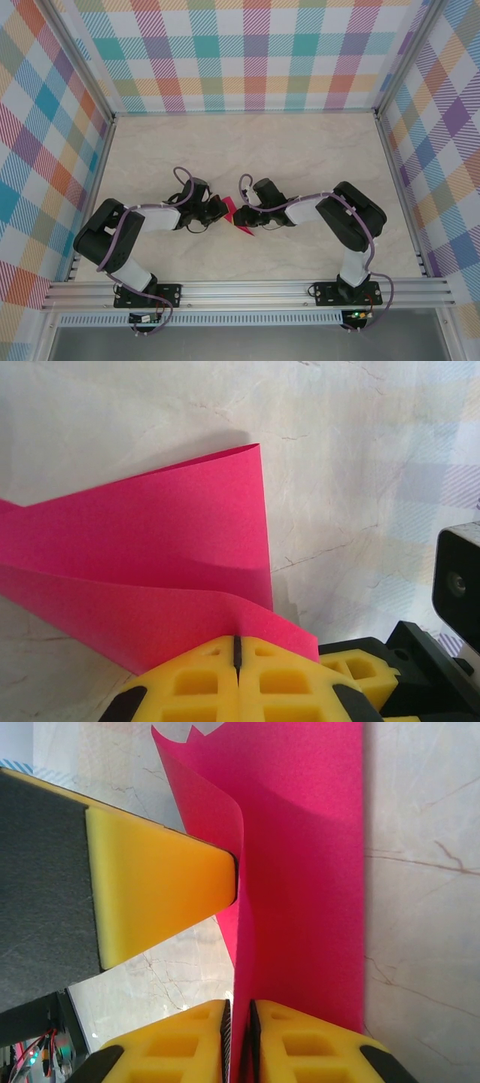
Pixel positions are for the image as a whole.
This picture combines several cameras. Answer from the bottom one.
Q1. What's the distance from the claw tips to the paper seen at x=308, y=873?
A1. My estimate: 49 mm.

